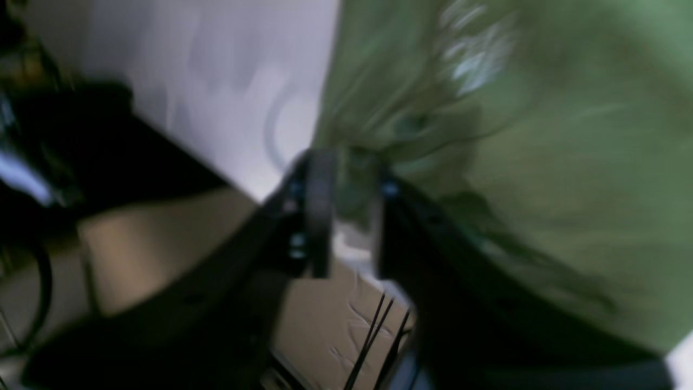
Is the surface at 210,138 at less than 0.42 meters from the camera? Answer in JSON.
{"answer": true}
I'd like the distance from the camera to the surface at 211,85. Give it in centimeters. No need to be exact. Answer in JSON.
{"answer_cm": 28}
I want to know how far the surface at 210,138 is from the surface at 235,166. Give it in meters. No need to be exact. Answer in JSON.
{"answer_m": 0.04}
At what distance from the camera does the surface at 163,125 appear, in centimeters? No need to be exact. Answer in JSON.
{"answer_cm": 34}
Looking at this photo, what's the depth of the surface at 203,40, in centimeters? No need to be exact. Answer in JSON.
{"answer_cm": 27}
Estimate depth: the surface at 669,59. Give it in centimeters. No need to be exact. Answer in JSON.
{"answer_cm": 12}
